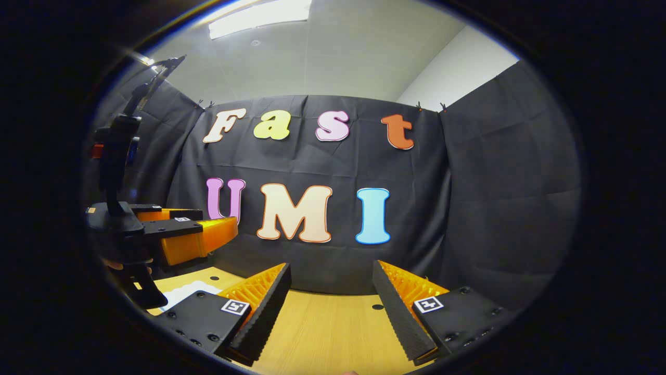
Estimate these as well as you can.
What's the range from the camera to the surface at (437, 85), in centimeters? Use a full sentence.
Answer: In camera coordinates, the surface at (437, 85) has a depth of 134.5 centimeters.
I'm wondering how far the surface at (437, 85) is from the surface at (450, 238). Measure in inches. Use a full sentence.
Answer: The real-world distance between the surface at (450, 238) and the surface at (437, 85) is approximately 79.4 inches.
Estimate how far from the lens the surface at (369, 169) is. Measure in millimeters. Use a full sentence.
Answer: Seen from the camera, the surface at (369, 169) lies at a depth of 856 millimeters.
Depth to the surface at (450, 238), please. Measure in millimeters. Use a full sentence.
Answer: In this image, the depth of the surface at (450, 238) is roughly 722 millimeters.
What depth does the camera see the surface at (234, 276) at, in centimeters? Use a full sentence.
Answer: The estimated depth of the surface at (234, 276) from the camera is 72.6 centimeters.
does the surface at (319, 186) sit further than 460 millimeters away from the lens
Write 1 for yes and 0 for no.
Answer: 1
